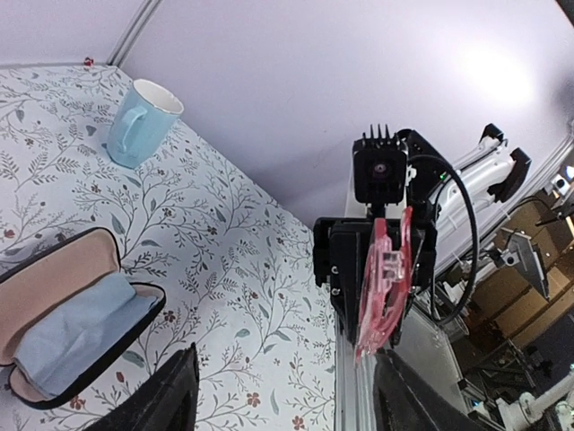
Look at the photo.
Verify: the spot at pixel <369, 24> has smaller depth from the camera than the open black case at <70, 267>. no
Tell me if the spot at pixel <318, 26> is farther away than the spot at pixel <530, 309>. no
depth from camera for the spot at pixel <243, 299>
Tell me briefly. About 0.386 m.
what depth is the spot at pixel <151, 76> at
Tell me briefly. The camera is 0.665 m from the spot at pixel <151, 76>.
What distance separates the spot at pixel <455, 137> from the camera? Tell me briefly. Somewhere near 0.632 m.
